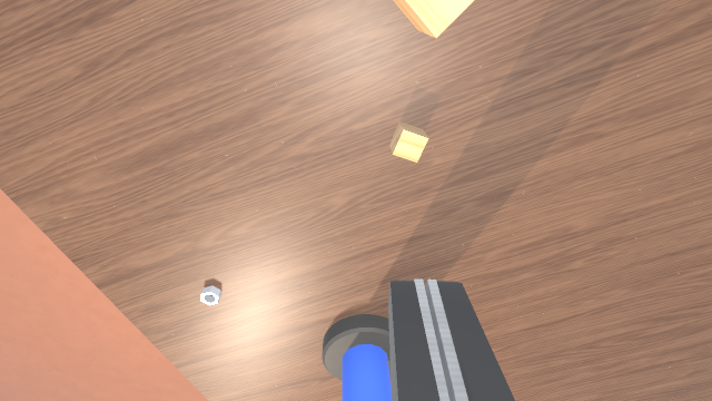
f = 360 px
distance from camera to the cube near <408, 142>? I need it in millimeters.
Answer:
That's 262 millimetres.
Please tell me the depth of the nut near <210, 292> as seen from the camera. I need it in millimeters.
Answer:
341 millimetres from the camera.
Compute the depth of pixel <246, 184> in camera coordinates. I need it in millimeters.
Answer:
It's about 297 millimetres away.
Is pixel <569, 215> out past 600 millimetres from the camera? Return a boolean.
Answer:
False
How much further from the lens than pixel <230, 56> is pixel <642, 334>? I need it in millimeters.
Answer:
Roughly 154 millimetres farther from the camera.
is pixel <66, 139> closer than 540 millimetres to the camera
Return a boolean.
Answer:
True
